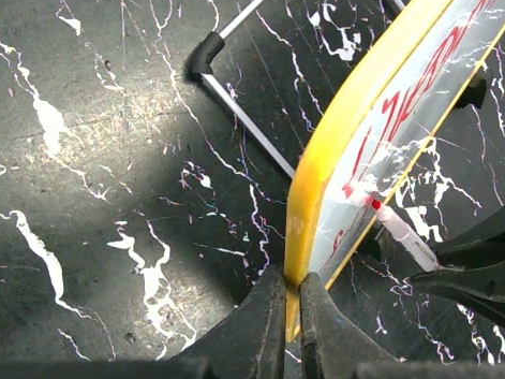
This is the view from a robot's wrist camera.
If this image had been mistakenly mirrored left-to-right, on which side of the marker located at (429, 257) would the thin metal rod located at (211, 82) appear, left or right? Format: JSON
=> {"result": "right"}
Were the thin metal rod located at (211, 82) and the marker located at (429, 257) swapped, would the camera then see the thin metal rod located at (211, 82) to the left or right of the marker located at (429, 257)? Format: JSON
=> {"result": "right"}
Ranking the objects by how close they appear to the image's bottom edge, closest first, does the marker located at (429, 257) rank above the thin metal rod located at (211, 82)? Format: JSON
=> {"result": "yes"}
